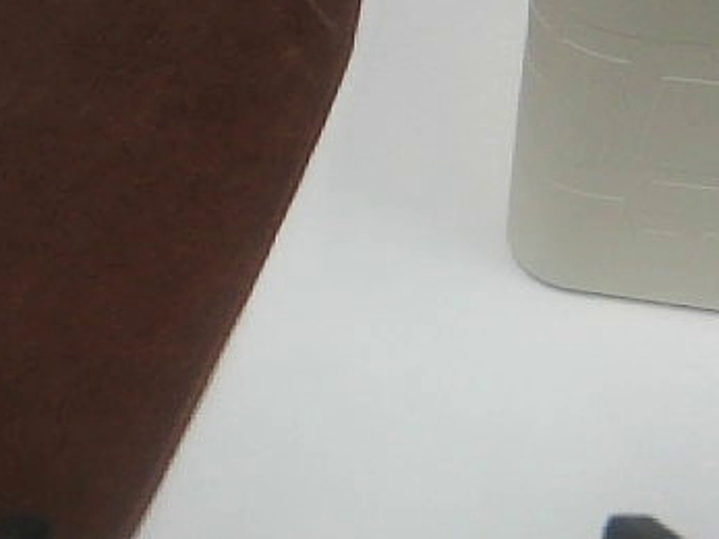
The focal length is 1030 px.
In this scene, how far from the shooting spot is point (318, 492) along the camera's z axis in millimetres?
392

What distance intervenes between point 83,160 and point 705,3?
0.998 ft

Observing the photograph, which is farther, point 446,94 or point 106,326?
point 446,94

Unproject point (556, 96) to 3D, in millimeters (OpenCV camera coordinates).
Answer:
(73, -64, 392)

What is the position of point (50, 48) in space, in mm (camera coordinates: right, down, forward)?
(-172, -122, 579)

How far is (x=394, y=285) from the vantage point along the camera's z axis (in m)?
0.467

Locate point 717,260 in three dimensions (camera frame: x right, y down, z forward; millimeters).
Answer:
(146, -3, 432)

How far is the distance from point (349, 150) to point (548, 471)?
20.4cm

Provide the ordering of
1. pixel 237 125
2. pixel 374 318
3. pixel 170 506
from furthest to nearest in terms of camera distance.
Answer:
pixel 237 125, pixel 374 318, pixel 170 506

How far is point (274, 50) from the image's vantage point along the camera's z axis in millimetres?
584

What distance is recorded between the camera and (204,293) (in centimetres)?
45.9

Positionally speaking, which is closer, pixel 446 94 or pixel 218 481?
pixel 218 481

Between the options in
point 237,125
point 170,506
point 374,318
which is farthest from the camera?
point 237,125

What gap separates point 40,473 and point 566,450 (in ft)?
0.673

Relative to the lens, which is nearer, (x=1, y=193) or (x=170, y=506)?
(x=170, y=506)

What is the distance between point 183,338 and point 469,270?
0.133 meters

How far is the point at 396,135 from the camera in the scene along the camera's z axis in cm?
53.7

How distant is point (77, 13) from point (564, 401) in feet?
1.196

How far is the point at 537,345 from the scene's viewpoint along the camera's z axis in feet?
1.460

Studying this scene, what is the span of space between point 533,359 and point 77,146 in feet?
0.830

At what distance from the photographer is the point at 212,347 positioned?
43.8 cm

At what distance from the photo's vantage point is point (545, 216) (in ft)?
1.436

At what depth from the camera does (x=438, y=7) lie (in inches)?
24.34
